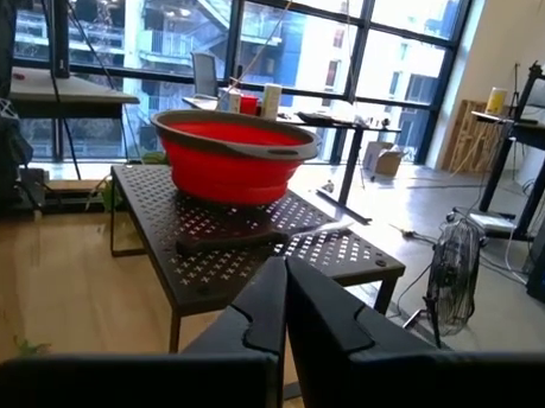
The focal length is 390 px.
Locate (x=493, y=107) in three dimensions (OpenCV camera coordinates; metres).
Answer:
(1.737, -0.763, 3.121)

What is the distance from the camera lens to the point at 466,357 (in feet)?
0.119

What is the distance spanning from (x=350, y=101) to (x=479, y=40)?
1824 mm

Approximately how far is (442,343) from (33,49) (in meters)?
3.220

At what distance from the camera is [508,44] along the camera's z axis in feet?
15.896

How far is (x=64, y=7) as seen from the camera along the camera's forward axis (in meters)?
1.312

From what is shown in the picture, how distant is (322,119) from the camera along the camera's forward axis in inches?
104.30

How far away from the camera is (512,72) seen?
5016mm

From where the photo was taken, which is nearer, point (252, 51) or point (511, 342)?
point (511, 342)

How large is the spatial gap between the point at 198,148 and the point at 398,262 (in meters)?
0.214

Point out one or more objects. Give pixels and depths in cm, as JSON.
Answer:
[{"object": "red bowl", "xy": [235, 151], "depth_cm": 35.1}, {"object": "black perforated stand", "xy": [204, 273], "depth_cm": 29.6}]

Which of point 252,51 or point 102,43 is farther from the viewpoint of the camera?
point 252,51

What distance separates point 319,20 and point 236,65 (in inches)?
37.89

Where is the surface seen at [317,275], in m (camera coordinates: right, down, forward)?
(0.011, 0.017, 0.092)

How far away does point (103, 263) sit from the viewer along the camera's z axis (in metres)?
0.530

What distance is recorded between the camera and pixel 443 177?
16.477ft

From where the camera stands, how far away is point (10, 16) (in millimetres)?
551

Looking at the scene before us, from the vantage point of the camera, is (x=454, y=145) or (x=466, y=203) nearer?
(x=466, y=203)
